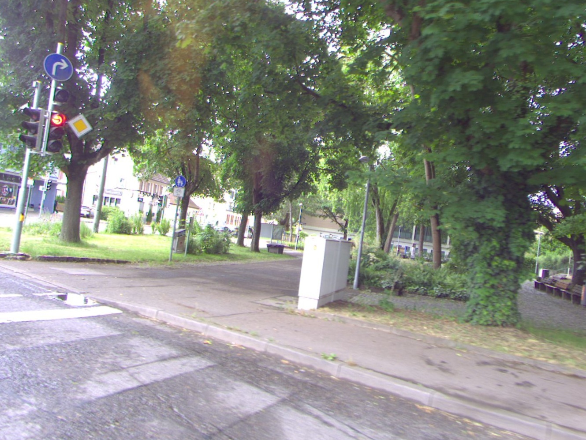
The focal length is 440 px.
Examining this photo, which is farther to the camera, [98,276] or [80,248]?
[80,248]

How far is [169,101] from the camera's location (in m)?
11.8

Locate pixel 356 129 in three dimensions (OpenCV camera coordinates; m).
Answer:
(1.39, -1.89, 9.41)

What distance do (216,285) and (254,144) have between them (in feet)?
40.4

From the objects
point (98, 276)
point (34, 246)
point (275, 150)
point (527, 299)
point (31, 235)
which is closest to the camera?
point (98, 276)

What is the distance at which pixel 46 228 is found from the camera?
19918mm

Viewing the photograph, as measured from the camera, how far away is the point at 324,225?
71.8m

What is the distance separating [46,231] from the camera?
64.4 feet

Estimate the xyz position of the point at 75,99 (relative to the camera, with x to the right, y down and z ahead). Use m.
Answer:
(-7.41, -3.95, 15.23)

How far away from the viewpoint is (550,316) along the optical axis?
41.1ft

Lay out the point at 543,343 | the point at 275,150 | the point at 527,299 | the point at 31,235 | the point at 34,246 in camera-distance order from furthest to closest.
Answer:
the point at 275,150
the point at 31,235
the point at 527,299
the point at 34,246
the point at 543,343

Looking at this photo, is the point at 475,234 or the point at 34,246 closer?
the point at 475,234

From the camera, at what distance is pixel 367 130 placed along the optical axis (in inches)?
372

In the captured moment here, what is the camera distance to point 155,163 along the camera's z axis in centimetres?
2579

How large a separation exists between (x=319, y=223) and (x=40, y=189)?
139 feet

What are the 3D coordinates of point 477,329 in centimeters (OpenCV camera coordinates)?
(339, 191, 780)

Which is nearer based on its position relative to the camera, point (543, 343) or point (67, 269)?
point (543, 343)

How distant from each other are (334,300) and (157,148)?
20384 mm

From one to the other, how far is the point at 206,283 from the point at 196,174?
20731 mm

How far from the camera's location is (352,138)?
1105 centimetres

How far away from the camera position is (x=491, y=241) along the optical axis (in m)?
8.06

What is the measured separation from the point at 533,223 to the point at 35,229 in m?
19.5

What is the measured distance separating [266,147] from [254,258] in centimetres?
758
